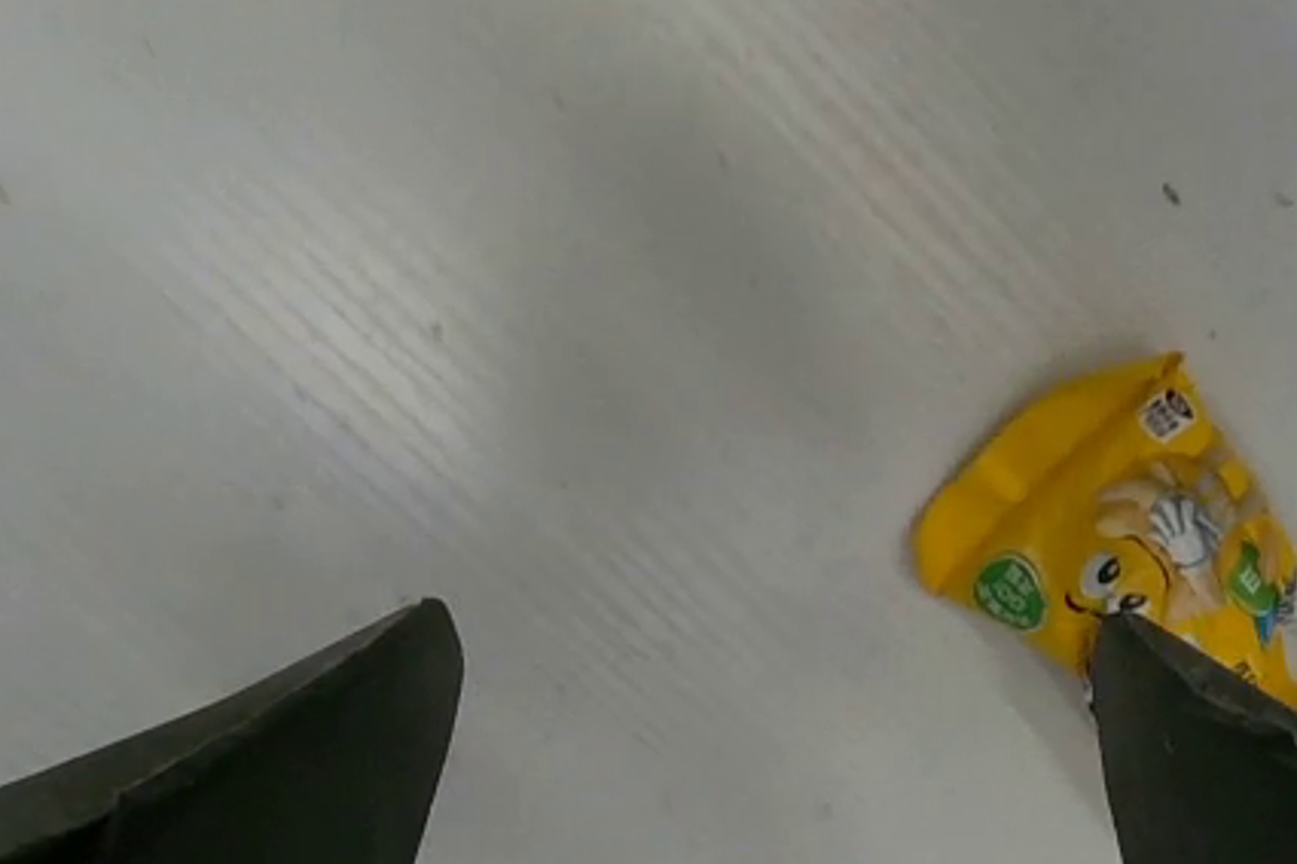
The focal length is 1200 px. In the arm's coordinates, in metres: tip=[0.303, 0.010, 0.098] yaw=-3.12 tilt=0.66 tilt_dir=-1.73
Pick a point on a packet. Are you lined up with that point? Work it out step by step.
Packet: at (1109, 502)
Going straight down, the gripper lands at: (732, 489)
Offset right in the picture ~ 0.065 m
Offset up in the picture ~ 0.001 m
Picture right, in the arm's axes = (cos(yaw), sin(yaw)) = (cos(-3.12), sin(-3.12)) = (-1.000, -0.022)
Picture up, in the arm's axes = (-sin(yaw), cos(yaw)) = (0.022, -1.000)
Move = offset right * picture right + offset up * picture up = 0.065 * (-1.000, -0.022) + 0.001 * (0.022, -1.000) = (-0.065, -0.002) m
Goal = tip + move = (0.303, 0.010) + (-0.065, -0.002) = (0.238, 0.008) m
Length of the move = sqrt((-0.065)**2 + (-0.002)**2) = 0.065 m
Lined up (within 0.02 m)? 0.065 >= 0.02, so no
